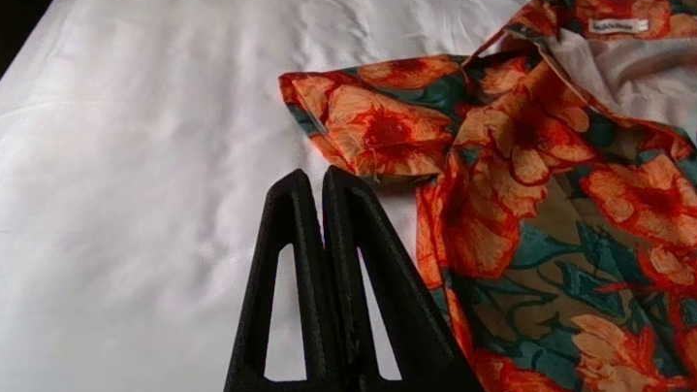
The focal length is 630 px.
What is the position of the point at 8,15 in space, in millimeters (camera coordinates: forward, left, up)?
(1717, 984, 526)

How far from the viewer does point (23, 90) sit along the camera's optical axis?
18.60 inches

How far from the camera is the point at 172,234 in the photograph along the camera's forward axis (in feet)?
1.26

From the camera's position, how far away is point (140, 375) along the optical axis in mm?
297

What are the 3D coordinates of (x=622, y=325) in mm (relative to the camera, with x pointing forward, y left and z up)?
(388, -158, -76)

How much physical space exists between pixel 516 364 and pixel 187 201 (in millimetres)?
225

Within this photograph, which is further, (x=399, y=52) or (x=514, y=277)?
(x=399, y=52)

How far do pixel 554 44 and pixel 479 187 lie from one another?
0.21 meters

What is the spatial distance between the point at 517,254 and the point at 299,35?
1.140ft

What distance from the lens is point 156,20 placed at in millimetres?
633

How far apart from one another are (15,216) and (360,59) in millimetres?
377

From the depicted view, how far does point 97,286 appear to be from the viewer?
1.095ft

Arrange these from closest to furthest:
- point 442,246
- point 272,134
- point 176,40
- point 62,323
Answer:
point 62,323, point 442,246, point 272,134, point 176,40

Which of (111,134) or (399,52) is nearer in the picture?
(111,134)

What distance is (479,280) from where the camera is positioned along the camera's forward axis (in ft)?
1.31

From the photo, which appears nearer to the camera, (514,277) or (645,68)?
(514,277)

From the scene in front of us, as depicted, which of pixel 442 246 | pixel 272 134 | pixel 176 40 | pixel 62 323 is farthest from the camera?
pixel 176 40

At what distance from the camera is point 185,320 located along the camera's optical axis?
0.33 m

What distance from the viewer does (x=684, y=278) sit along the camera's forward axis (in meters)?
0.42

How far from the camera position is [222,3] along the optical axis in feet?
2.25

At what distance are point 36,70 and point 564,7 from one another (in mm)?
532

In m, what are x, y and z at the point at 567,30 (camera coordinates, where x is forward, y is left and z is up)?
(0.639, -0.205, 0.157)

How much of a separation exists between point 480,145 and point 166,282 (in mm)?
264
